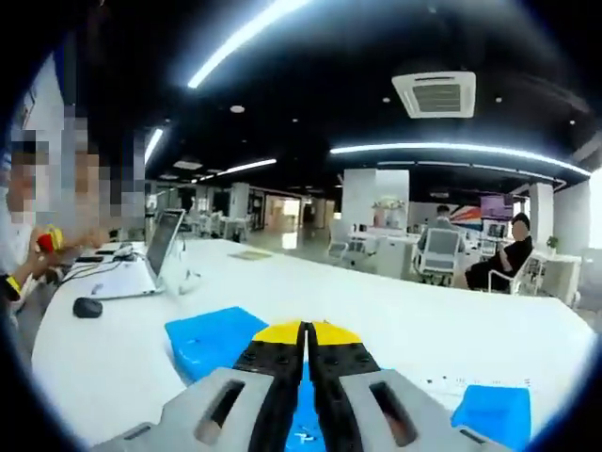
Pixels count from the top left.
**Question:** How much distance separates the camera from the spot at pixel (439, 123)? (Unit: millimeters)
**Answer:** 2129

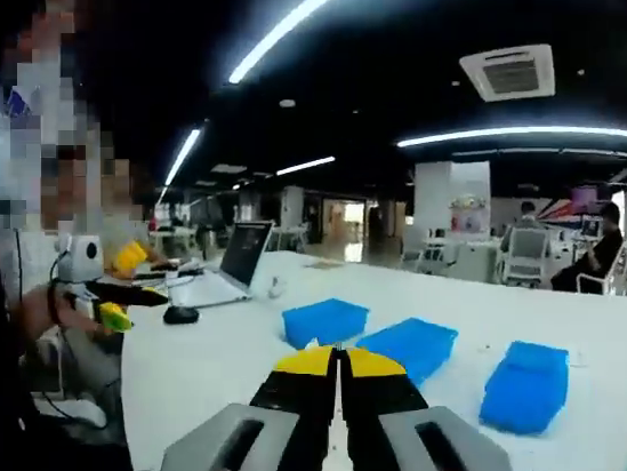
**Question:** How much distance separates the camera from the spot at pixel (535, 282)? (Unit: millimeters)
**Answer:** 1674

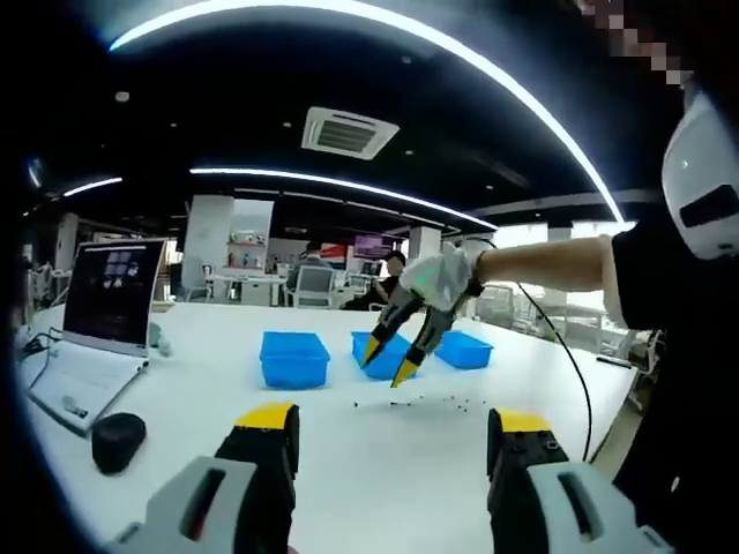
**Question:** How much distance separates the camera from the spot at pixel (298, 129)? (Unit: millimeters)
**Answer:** 2148

